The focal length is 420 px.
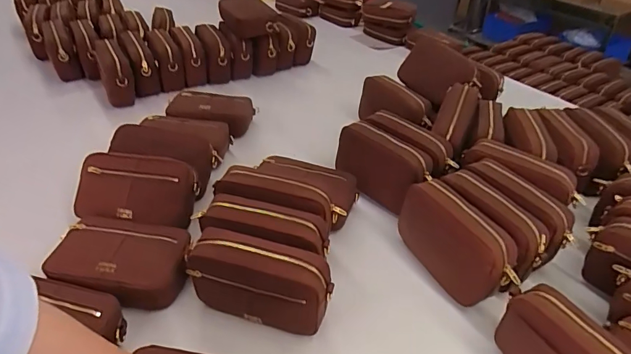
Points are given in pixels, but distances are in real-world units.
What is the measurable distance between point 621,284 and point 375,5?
1179mm

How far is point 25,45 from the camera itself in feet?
4.09

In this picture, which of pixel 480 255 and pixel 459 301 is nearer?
pixel 480 255

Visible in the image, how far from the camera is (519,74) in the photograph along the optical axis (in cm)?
155.1

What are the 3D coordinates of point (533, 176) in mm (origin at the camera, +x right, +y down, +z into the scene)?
(378, -1, 733)

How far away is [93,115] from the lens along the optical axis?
105.0 centimetres

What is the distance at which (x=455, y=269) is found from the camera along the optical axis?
64.5 centimetres

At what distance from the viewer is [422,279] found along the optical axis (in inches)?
26.37

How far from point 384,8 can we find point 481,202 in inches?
39.74

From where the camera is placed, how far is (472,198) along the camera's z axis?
664 mm

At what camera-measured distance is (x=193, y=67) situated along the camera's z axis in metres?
1.13

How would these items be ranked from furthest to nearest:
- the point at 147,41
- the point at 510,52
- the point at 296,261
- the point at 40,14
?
1. the point at 510,52
2. the point at 40,14
3. the point at 147,41
4. the point at 296,261

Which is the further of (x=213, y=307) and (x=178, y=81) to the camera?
(x=178, y=81)

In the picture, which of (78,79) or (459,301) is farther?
(78,79)

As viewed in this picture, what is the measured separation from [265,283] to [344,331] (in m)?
0.15

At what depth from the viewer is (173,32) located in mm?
1146

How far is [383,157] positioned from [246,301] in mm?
370

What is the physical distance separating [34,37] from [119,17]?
0.756ft

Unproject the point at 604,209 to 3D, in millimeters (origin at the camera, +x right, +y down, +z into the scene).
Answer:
(482, 55, 705)

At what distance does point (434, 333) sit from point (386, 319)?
2.77 inches

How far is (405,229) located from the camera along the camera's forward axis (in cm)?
73.0

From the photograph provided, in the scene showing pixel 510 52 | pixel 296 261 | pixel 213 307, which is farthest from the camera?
pixel 510 52

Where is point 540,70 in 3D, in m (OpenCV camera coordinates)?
(0.865, -0.409, 1.624)
